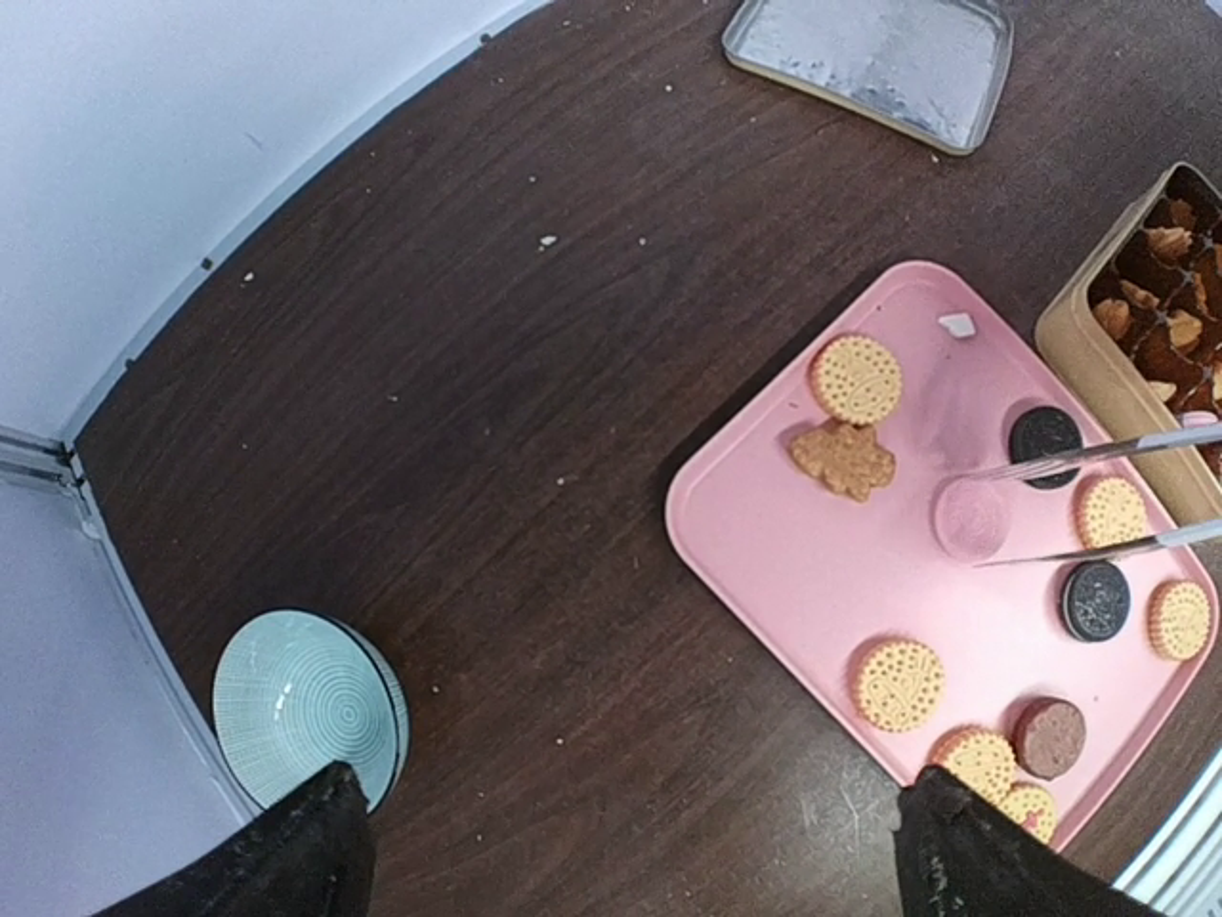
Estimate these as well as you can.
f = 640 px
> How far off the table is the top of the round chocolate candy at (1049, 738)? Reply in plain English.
Its top is 0.020 m up.
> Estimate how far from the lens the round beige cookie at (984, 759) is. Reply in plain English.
Around 0.276 m.
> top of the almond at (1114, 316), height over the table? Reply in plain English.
Its top is 0.048 m up.
